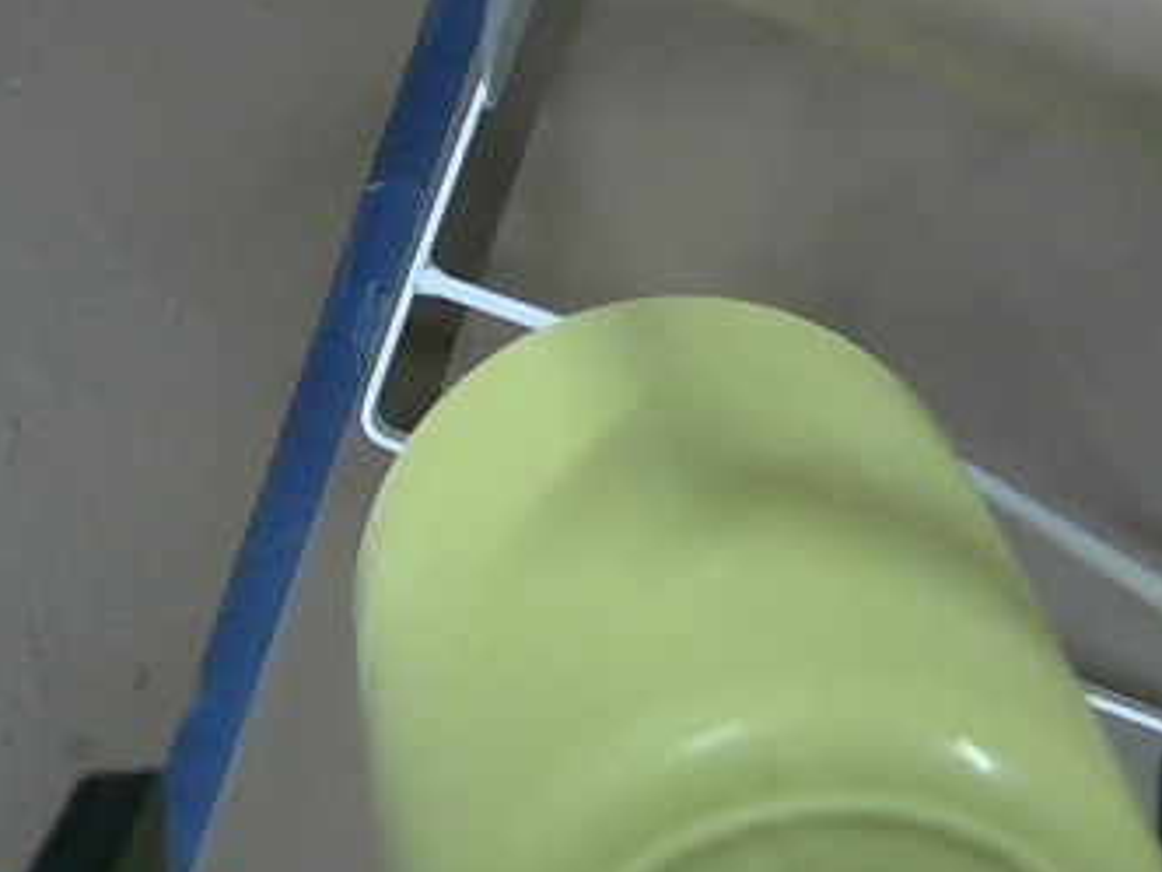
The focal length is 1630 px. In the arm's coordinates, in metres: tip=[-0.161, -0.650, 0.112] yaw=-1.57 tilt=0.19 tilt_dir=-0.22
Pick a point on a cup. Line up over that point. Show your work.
Cup: pixel (754, 740)
Going straight down, the gripper lands at: (651, 799)
Error right in the picture ≈ 0.002 m
Error up in the picture ≈ 0.019 m
Picture right, in the arm's axes = (cos(yaw), sin(yaw)) = (cos(-1.57), sin(-1.57)) = (0.001, -1.000)
Picture up, in the arm's axes = (-sin(yaw), cos(yaw)) = (1.000, 0.001)
Move = error right × picture right + error up × picture up = 0.002 × (0.001, -1.000) + 0.019 × (1.000, 0.001) = (0.019, -0.002) m
Target = tip + move = (-0.161, -0.650) + (0.019, -0.002) = (-0.142, -0.652) m
Length of the move = √(0.019² + (-0.002)²) = 0.019 m
Already lined up (within 0.02 m)? 0.019 < 0.02, so yes
